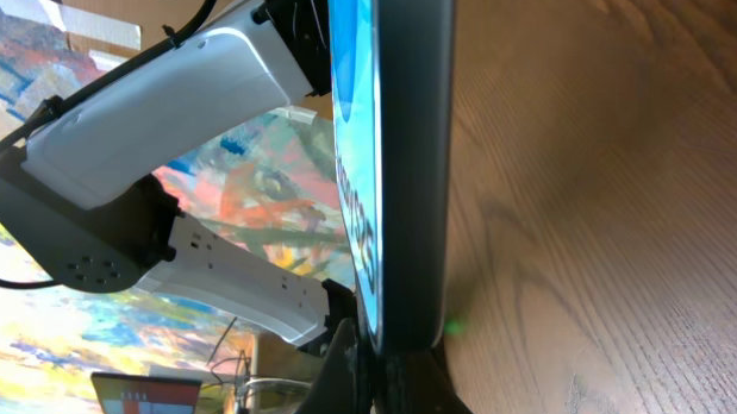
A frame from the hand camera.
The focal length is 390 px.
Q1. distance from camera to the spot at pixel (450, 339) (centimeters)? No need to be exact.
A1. about 47 cm

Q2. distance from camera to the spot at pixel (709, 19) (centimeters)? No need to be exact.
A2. about 27 cm

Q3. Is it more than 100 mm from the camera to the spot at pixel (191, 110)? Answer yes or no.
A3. yes

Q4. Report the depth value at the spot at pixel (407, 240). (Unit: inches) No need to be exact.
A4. about 2 in

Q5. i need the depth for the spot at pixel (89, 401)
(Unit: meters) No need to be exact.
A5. about 1.89 m

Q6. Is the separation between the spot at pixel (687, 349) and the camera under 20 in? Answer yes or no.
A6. yes

